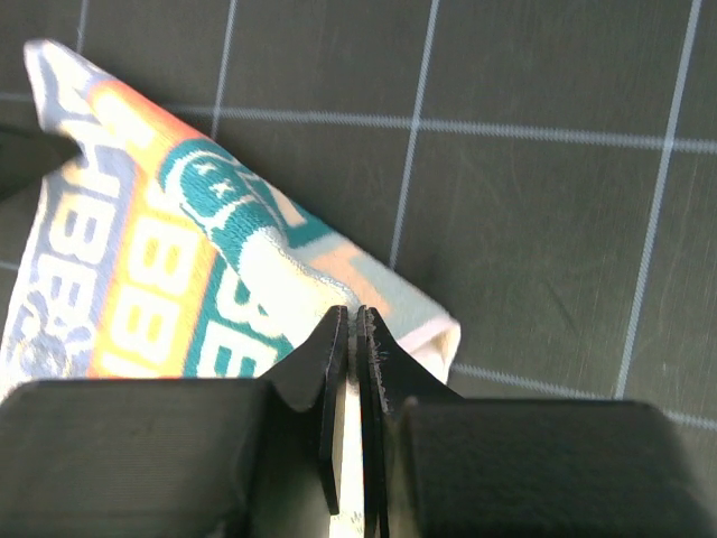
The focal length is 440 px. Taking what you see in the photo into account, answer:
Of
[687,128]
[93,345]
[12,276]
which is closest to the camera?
[687,128]

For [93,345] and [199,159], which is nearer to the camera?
[199,159]

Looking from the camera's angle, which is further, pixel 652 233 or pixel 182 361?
pixel 182 361

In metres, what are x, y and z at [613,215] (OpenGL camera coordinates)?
(0.105, 0.022, -0.181)

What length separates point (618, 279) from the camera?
18.1 cm

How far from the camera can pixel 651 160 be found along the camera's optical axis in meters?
0.177

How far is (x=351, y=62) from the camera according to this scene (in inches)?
8.42

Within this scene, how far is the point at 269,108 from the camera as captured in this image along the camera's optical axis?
0.744 feet

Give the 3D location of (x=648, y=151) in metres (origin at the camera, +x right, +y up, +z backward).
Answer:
(0.118, 0.048, -0.177)

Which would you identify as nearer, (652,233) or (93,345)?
(652,233)

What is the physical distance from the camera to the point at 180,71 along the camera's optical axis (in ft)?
0.795

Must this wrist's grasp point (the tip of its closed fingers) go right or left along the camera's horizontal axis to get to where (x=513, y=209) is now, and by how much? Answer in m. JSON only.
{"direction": "right", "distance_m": 0.070}

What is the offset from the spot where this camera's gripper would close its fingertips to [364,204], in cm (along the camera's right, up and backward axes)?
(0.5, 4.9, -6.3)

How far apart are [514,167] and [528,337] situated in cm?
7.5

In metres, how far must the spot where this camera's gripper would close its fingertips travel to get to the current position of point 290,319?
0.026

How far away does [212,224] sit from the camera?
0.174 metres

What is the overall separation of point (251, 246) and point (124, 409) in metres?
0.136

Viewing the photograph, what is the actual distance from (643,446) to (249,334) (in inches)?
8.19

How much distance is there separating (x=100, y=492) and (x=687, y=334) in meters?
0.207

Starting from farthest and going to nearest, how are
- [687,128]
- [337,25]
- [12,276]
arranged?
[12,276] → [337,25] → [687,128]

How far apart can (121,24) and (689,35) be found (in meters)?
0.287

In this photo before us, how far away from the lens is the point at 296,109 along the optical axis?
222 millimetres

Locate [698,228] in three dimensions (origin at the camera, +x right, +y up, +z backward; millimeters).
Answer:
(134, 16, -172)

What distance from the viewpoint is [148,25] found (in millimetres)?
249

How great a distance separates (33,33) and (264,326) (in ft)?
0.799

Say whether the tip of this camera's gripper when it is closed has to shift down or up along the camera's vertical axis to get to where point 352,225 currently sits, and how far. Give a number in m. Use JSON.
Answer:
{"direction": "up", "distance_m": 0.039}

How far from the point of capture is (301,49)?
0.221 meters
